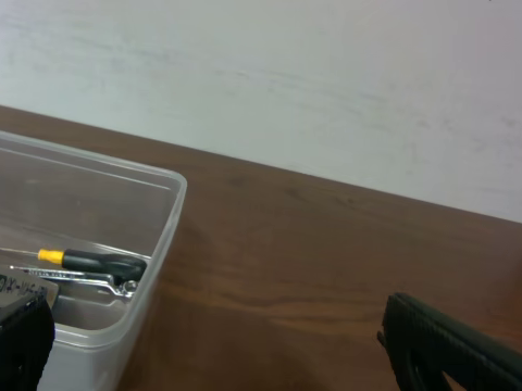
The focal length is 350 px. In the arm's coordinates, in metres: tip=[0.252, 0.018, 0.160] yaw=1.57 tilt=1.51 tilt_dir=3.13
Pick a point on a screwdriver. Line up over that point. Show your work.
Screwdriver: pixel (89, 261)
Where the gripper would land: below the image
Error right in the image ≈ -0.090 m
Error up in the image ≈ 0.187 m
Image right, in the arm's axes = (cos(yaw), sin(yaw)) = (cos(1.57), sin(1.57)) = (0.001, 1.000)
Image up, in the arm's axes = (-sin(yaw), cos(yaw)) = (-1.000, 0.001)
Move = error right × image right + error up × image up = -0.090 × (0.001, 1.000) + 0.187 × (-1.000, 0.001) = (-0.187, -0.090) m
New position = tip + move = (0.252, 0.018) + (-0.187, -0.090) = (0.065, -0.072) m
Distance to move = √((-0.187)² + (-0.090)²) = 0.208 m
Lined up already (within 0.02 m)? 0.208 ≥ 0.02, so no
